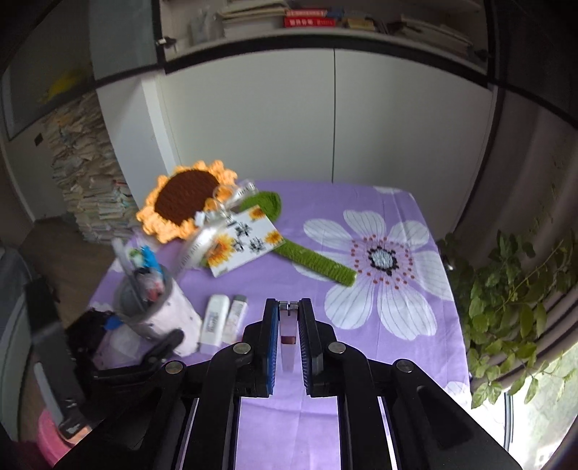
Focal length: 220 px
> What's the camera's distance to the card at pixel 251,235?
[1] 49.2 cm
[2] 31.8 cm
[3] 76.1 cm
2
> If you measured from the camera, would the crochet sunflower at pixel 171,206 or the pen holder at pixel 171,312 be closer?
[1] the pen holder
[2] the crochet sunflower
1
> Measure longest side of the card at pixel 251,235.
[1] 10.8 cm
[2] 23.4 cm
1
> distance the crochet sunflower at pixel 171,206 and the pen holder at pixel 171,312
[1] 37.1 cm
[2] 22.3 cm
2
